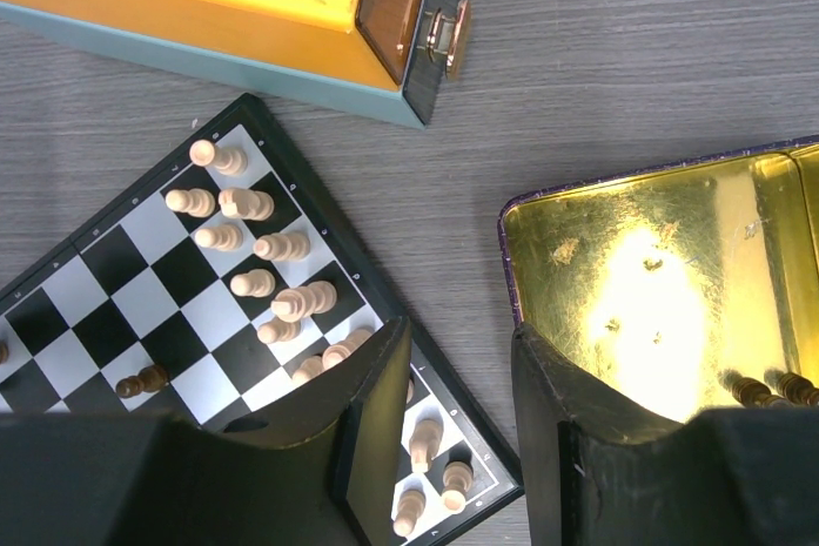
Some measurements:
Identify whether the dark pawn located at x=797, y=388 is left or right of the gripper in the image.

right

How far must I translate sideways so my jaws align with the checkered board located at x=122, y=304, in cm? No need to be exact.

20 cm left

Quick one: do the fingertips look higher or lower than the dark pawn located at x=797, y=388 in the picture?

higher

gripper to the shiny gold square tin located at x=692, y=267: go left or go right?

right

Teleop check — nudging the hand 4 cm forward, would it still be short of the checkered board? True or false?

true

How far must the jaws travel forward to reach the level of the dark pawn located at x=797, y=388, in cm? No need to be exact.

4 cm

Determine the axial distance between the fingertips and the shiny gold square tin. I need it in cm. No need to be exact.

10 cm

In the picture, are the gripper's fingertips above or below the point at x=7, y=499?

above

